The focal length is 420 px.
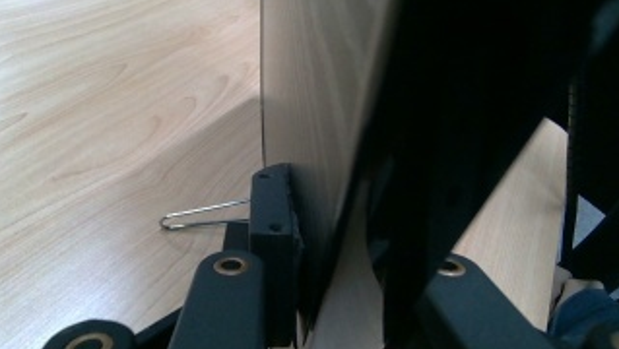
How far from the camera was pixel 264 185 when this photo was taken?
105 mm

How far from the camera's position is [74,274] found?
0.759 feet

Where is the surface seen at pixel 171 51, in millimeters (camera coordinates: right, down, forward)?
(-130, -116, 392)

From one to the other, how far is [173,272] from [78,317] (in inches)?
2.35

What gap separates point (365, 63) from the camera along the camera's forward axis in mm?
48

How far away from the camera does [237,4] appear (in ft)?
1.60

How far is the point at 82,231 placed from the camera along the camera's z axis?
24.9cm

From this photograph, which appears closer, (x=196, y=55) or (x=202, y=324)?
(x=202, y=324)

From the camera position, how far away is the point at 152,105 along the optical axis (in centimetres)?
33.9

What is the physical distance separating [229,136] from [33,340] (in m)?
0.20

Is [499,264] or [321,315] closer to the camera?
[321,315]

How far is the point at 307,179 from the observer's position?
8.5 centimetres

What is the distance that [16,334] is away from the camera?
201 mm

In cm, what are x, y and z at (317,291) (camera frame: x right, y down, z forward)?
(0.1, 2.0, 7.2)

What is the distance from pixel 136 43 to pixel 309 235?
361 mm

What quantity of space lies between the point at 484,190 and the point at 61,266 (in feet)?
0.82

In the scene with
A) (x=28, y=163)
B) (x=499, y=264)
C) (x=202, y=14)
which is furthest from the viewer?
(x=202, y=14)

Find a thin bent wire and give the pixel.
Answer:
(198, 218)
